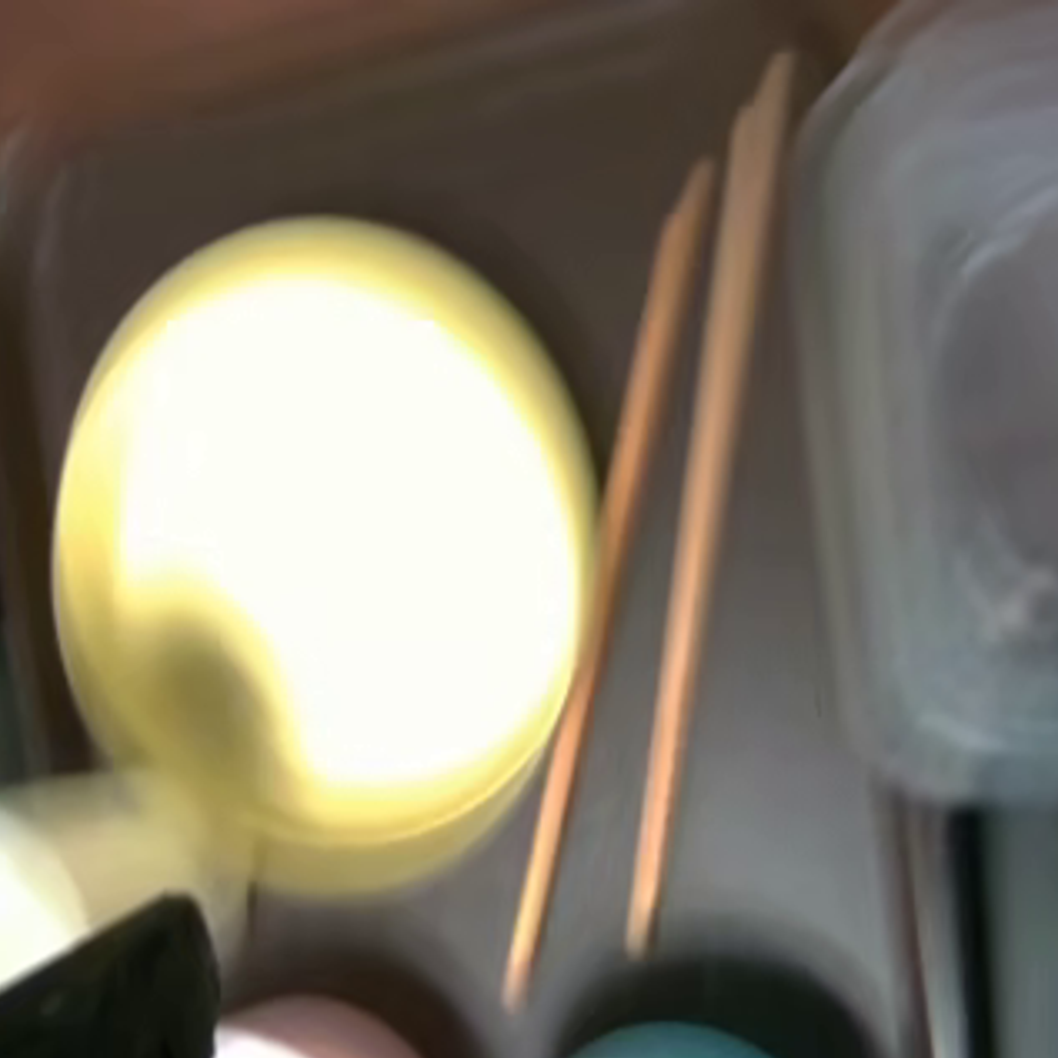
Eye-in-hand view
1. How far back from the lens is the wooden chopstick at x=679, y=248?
294 millimeters
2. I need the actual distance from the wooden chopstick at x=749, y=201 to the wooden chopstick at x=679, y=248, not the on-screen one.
22 millimeters
